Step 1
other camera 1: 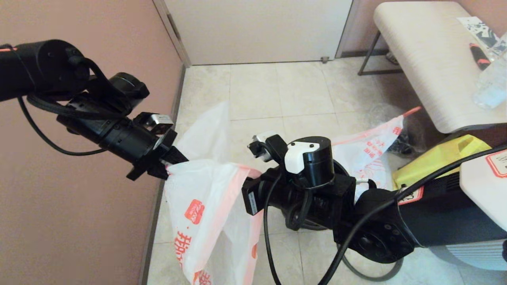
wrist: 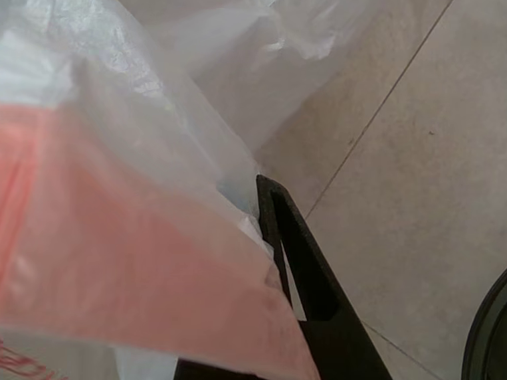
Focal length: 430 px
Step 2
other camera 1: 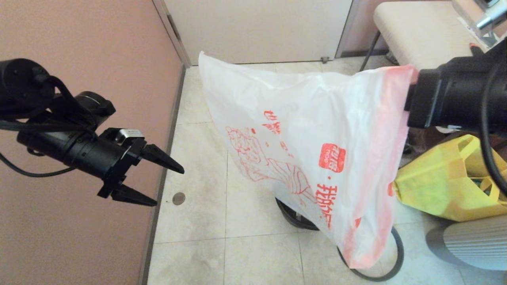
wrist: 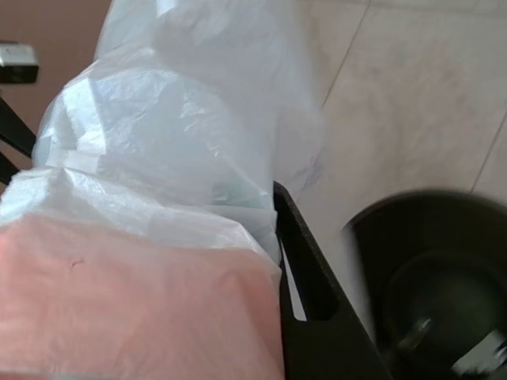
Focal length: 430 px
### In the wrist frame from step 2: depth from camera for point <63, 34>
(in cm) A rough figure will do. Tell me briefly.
Depth: 71 cm.

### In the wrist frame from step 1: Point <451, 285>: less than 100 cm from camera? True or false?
True

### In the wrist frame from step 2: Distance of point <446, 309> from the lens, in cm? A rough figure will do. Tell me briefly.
About 68 cm from the camera.

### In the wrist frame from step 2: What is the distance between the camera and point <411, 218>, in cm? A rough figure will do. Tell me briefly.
That's 56 cm.

